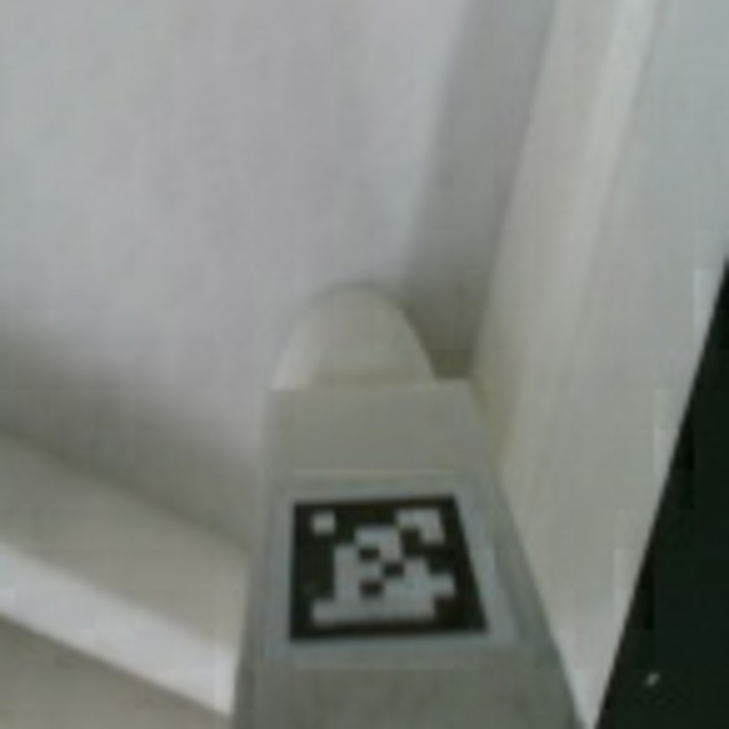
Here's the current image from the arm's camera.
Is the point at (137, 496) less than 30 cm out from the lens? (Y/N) Y
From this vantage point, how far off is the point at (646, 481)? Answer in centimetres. 13.0 cm
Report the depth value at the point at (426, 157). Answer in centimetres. 14.3 cm
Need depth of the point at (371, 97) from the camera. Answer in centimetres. 14.0 cm
